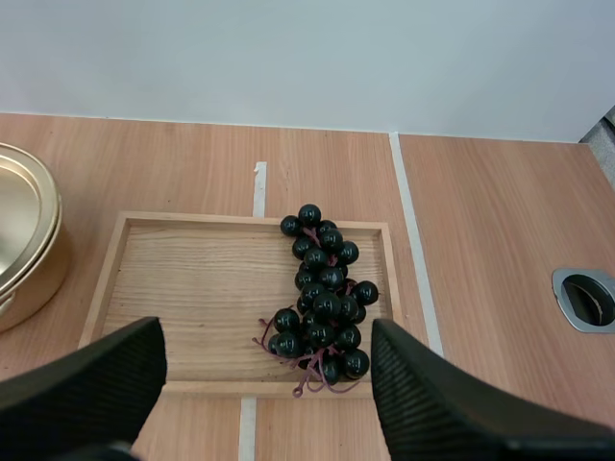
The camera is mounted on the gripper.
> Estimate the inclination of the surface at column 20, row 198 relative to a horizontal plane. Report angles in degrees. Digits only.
9
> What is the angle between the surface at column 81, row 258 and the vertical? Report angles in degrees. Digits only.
90
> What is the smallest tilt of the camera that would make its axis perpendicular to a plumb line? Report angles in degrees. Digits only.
58
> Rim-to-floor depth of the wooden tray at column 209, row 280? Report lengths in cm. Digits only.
1.6
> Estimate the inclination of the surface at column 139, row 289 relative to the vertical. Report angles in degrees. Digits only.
90
